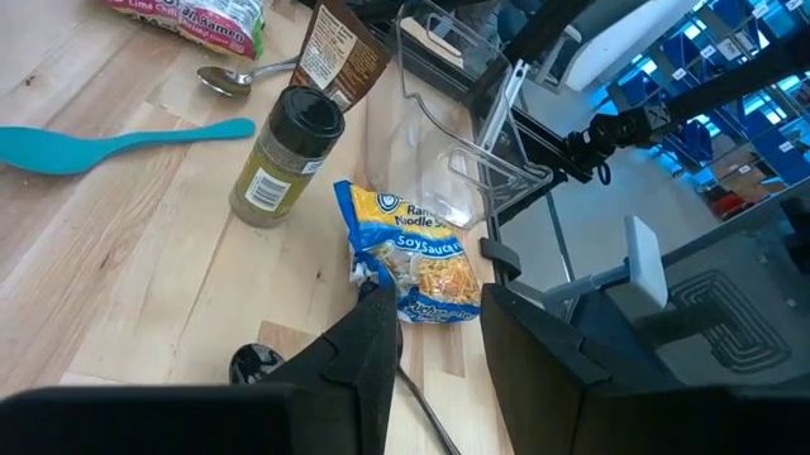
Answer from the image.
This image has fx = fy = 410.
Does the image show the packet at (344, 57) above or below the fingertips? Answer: In the image, the packet at (344, 57) is above the fingertips.
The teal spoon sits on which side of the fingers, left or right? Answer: For the teal spoon, it's left.
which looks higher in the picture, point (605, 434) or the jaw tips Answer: The jaw tips are higher in the picture.
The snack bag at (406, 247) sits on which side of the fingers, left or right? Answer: For the snack bag at (406, 247), it's left.
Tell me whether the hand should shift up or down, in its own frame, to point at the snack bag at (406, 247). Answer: Move down.
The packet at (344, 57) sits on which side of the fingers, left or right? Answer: For the packet at (344, 57), it's left.
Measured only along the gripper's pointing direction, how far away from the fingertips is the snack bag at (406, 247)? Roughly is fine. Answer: Still 21 centimeters.
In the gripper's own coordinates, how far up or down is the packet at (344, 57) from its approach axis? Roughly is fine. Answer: Should be 8 centimeters up.
